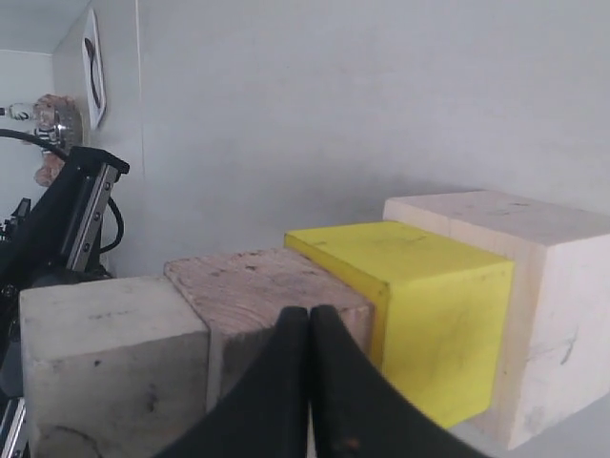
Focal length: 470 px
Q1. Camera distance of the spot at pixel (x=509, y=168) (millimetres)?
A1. Approximately 254mm.

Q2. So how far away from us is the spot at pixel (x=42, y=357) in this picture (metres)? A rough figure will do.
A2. I'd say 0.10m.

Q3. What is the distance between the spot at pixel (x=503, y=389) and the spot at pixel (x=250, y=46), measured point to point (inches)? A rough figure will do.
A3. Roughly 17in.

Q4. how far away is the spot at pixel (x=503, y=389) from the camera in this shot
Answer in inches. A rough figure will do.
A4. 7in, roughly.

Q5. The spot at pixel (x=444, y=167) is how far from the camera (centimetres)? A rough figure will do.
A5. I'd estimate 29cm.

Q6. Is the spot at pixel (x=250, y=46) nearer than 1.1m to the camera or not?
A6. Yep.

